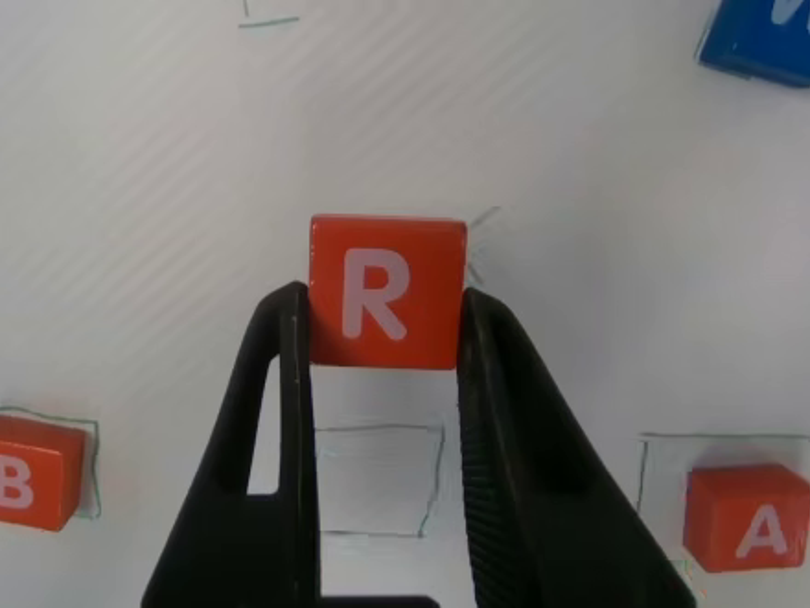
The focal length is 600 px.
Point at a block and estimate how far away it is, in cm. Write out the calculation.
Location: (385, 258)
Opposite edges: (310, 288), (461, 295)
Size in the image = sqrt((461 - 310)**2 + (295 - 288)**2) = 151 px
True size ~ 2.9 cm
Depth = focal length * true size / size in the image = 600 * 2.9 / 151 = 11.5 cm
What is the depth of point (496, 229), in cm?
17.3
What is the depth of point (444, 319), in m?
0.116
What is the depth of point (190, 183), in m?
0.171
